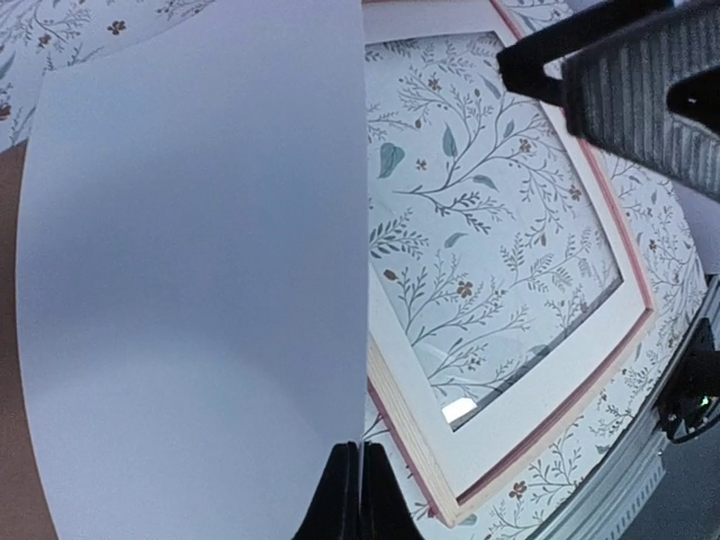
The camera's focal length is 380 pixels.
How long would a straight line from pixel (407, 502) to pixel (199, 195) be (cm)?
Approximately 26.2 centimeters
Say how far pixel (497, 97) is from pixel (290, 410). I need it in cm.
Approximately 33.2 centimeters
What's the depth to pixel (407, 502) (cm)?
Approximately 24.2 centimeters
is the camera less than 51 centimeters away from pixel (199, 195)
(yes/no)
Yes
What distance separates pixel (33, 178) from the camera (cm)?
Approximately 19.9 centimeters
